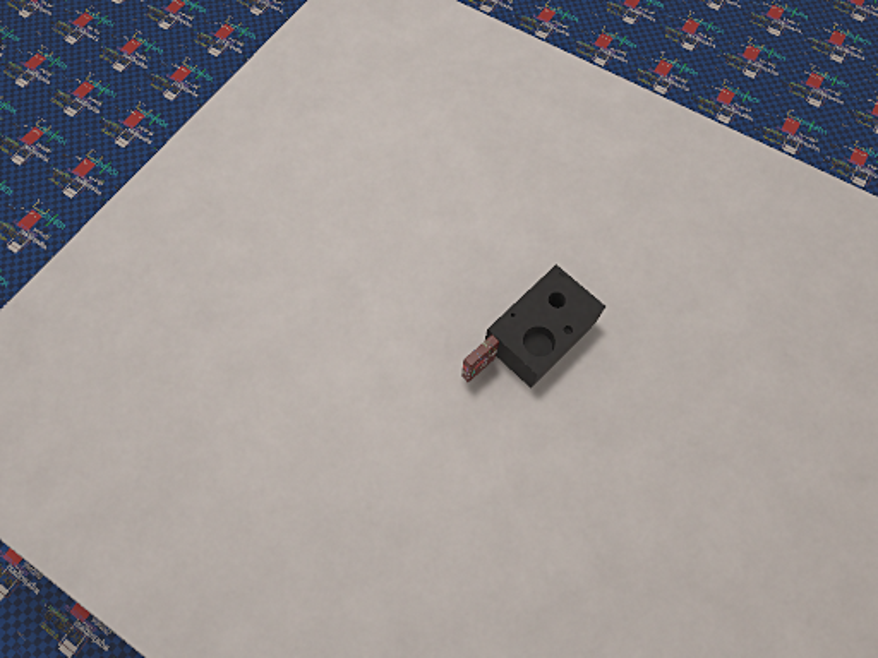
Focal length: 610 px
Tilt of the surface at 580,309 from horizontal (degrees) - 0°
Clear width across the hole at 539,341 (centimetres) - 4.4 centimetres
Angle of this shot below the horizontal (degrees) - 68°
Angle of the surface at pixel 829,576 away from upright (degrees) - 90°
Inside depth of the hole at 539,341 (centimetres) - 2.3 centimetres
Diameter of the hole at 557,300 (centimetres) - 2.4 centimetres
